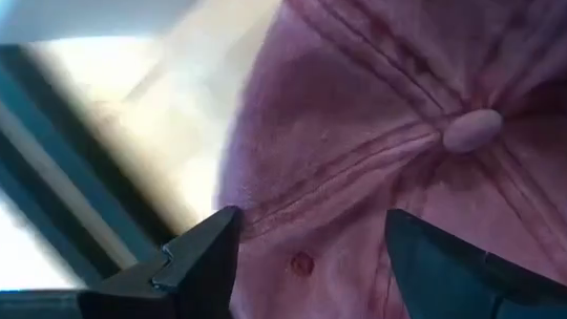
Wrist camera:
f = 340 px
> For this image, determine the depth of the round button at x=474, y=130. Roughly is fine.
12 centimeters
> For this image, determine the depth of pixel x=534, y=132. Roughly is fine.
12 centimeters
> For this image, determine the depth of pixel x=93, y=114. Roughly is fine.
18 centimeters
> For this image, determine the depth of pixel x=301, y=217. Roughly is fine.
13 centimeters
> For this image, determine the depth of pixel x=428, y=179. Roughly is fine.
13 centimeters
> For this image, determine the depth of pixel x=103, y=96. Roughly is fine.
17 centimeters
